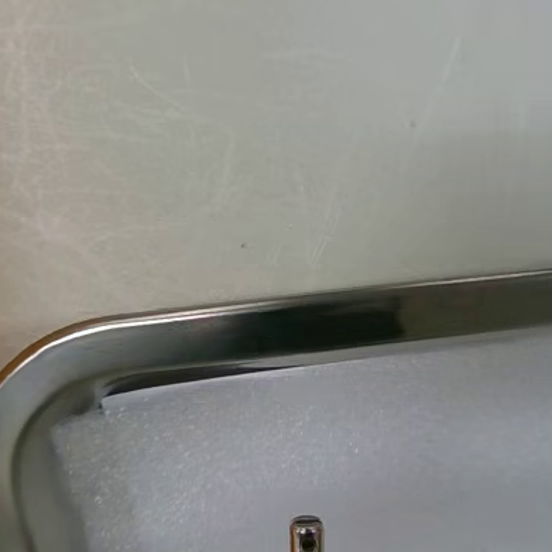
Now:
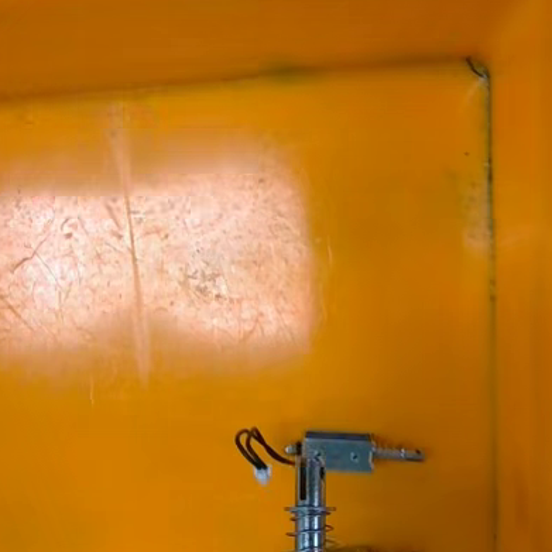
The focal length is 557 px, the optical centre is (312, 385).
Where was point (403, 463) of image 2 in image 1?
out of view
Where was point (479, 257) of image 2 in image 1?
out of view
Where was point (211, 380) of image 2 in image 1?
out of view
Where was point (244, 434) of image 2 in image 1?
out of view
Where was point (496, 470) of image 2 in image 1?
out of view
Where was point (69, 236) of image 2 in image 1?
out of view
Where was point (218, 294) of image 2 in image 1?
out of view
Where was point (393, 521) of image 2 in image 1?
out of view
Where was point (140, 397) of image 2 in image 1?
out of view
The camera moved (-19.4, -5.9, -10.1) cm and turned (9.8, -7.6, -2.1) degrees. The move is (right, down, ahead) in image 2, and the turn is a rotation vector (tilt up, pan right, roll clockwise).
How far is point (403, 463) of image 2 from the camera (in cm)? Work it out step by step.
In image 1: out of view, so can't triangulate
Estimated depth ≈ 24.6 cm
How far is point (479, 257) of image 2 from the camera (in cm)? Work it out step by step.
In image 1: out of view, so can't triangulate
Estimated depth ≈ 23.2 cm
